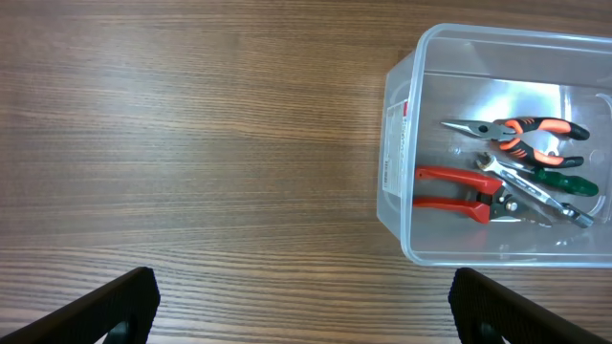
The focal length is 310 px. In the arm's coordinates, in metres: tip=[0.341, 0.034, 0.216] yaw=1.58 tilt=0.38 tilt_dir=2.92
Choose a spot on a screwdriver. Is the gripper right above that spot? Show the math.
Screwdriver: at (572, 184)
Spot straight below the gripper: (286, 186)
Error right in the image ≈ 0.319 m
Error up in the image ≈ 0.002 m
Image right, in the arm's axes = (cos(yaw), sin(yaw)) = (cos(1.58), sin(1.58)) = (-0.009, 1.000)
Image up, in the arm's axes = (-sin(yaw), cos(yaw)) = (-1.000, -0.009)
Move = error right * image right + error up * image up = 0.319 * (-0.009, 1.000) + 0.002 * (-1.000, -0.009) = (-0.005, 0.319) m
Goal = tip + move = (0.341, 0.034) + (-0.005, 0.319) = (0.336, 0.353) m
Length of the move = sqrt((-0.005)^2 + 0.319^2) = 0.319 m
Lined up (within 0.02 m)? 0.319 >= 0.02, so no
